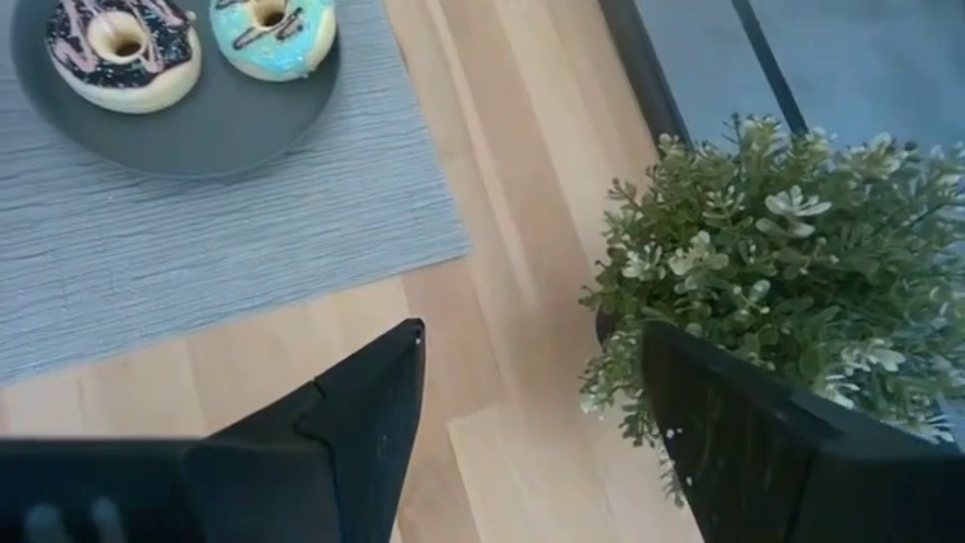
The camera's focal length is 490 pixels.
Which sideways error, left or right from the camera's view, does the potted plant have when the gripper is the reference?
right
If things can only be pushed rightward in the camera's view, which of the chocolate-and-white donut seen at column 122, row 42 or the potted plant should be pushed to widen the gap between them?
the potted plant
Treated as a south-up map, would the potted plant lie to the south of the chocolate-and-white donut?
no
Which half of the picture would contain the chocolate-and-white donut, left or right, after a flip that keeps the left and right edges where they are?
left
